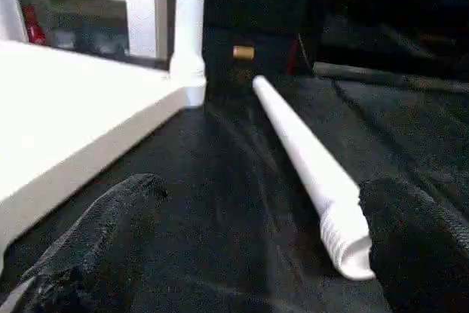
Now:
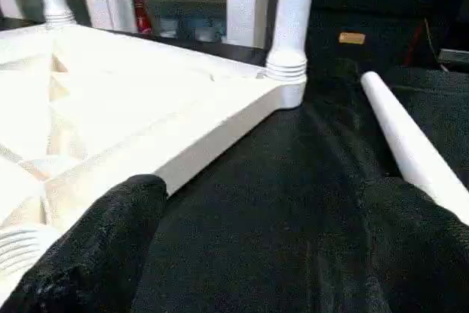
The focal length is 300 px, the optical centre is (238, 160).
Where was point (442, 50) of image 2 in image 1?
[315, 63]
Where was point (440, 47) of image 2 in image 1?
[314, 61]
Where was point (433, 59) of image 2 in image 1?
[310, 70]
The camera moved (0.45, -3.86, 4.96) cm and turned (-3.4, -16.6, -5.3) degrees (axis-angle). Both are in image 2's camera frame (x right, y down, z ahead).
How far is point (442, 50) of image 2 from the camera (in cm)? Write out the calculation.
Same point in image 1: (315, 63)
Lens distortion: small
Corrected for the turn = (315, 63) rotated by (3.4, 16.6, 5.3) degrees = (433, 41)
Disparity in x = 433 - 442 = -9 px, too small to triangulate
Estimated depth ~ 71.7 cm
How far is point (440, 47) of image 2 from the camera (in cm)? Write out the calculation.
Same point in image 1: (314, 61)
Lens distortion: small
Corrected for the turn = (314, 61) rotated by (3.4, 16.6, 5.3) degrees = (432, 39)
Disparity in x = 432 - 440 = -8 px, too small to triangulate
Estimated depth ~ 72.6 cm
